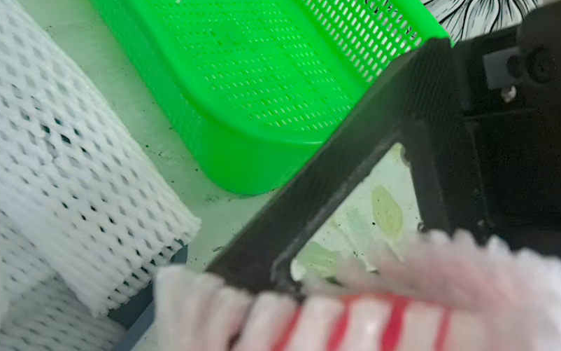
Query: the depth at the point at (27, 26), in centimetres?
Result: About 25.1 cm
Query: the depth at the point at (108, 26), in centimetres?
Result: About 41.1 cm
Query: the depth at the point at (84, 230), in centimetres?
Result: About 22.7 cm
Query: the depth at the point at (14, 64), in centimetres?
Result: About 24.1 cm
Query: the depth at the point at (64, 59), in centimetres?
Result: About 24.9 cm
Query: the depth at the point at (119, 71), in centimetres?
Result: About 39.9 cm
